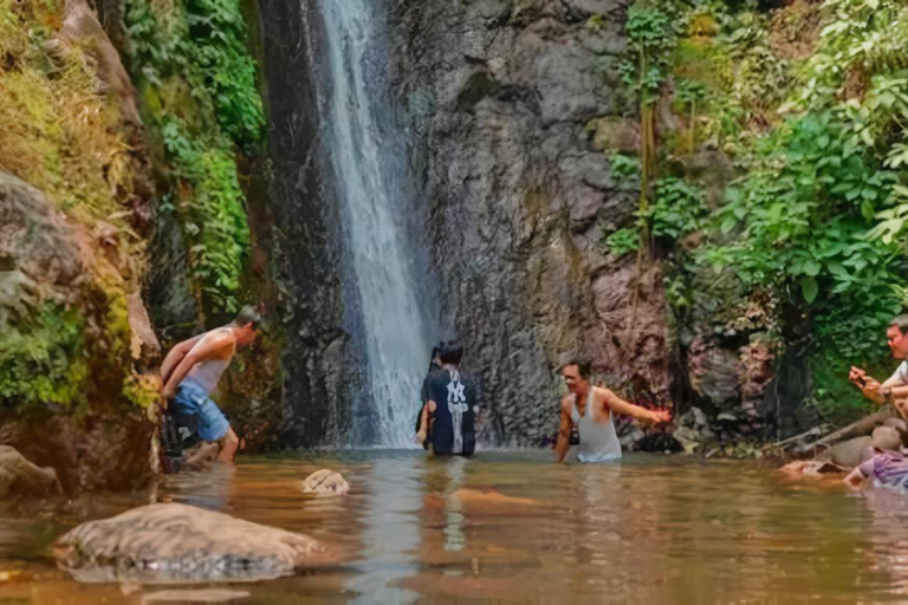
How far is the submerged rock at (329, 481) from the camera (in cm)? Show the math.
Endpoints: (302, 482), (349, 483)
Physical size ≈ 31.9 cm
Apparent size = sqrt((349 - 302)^2 + (483 - 482)^2) = 47 px
Focal length ≈ 1190 px
Distance from the camera = focal length * physical size / apparent size = 1190 * 31.9 / 47 = 807.7 cm
